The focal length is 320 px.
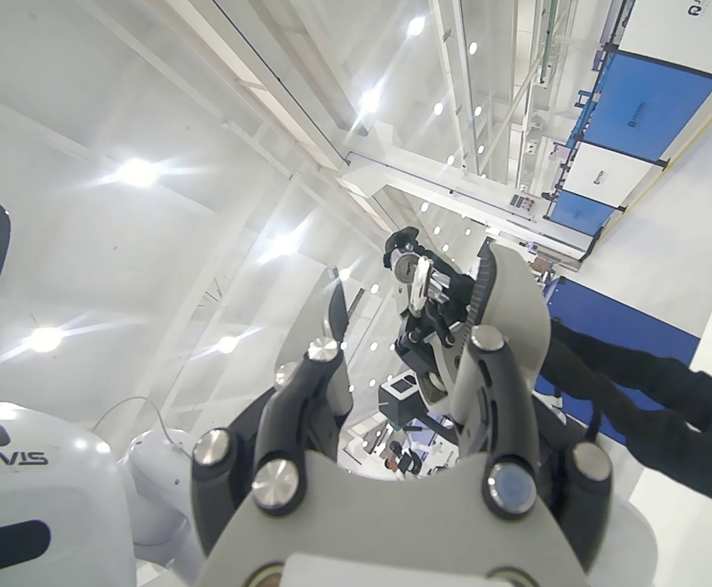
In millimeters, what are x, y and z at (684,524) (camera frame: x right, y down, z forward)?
(386, 277, 329)

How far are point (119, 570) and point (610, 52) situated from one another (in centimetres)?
409.0

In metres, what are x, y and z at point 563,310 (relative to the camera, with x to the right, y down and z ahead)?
(0.696, 0.059, 1.009)

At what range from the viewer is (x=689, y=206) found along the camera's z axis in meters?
2.202

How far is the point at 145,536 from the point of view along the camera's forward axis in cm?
40.1

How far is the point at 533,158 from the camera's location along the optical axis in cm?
586.9

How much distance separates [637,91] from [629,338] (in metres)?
3.247

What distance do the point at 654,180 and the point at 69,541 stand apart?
5098 mm

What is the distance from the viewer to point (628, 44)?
225.1cm

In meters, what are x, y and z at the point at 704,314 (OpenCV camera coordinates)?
(1.914, 0.126, 1.526)

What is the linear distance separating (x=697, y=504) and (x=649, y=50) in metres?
3.597

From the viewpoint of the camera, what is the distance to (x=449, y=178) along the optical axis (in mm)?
4571

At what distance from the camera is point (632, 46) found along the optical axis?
2.251 meters

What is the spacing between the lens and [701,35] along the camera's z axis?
6.029 feet

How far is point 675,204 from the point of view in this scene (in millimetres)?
2499

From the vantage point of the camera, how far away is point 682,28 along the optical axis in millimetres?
1882
